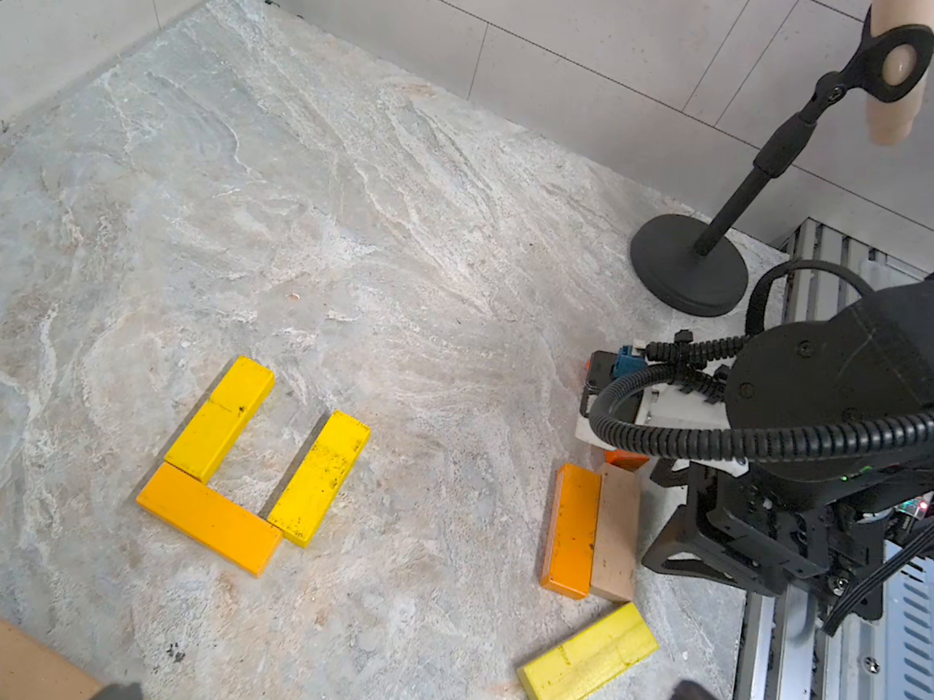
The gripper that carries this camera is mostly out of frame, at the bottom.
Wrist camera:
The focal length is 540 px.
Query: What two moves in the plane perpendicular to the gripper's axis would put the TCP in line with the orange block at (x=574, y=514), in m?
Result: 0.120 m right and 0.157 m down
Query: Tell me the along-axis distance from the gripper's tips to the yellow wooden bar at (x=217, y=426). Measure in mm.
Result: 257 mm
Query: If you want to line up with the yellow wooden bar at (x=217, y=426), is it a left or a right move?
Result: left
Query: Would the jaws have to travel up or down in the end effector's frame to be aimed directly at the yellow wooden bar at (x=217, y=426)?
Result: down
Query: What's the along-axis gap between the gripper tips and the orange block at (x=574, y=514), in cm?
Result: 24.0 cm
